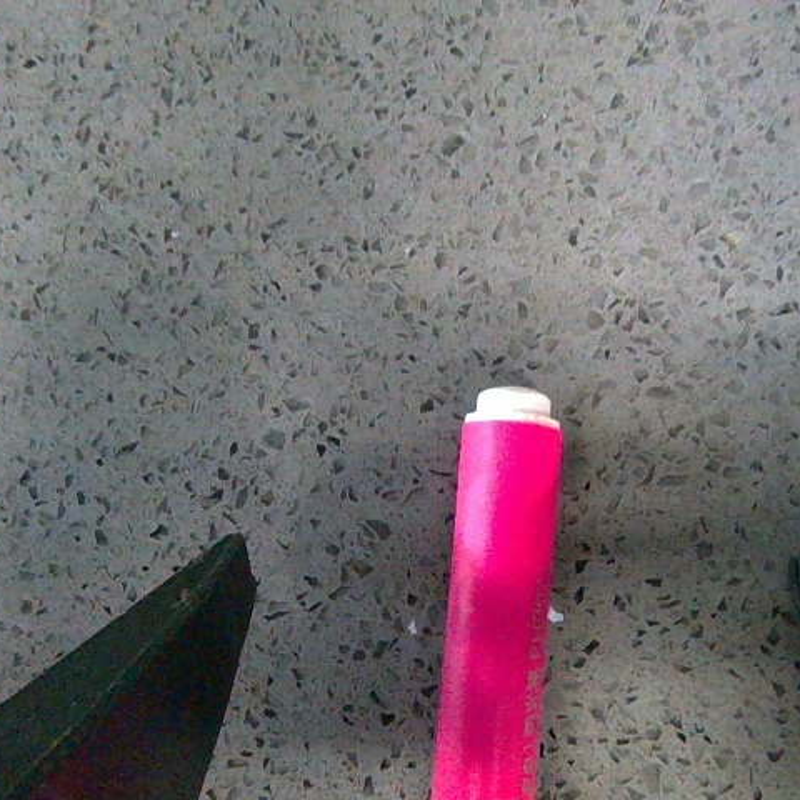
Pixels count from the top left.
The side-to-side move that centers the gripper on the pink pen @ 487,734 is 0.4 centimeters left.
The vertical component of the pink pen @ 487,734's offset from the gripper axis, in the wrist image, is 1.4 centimeters down.
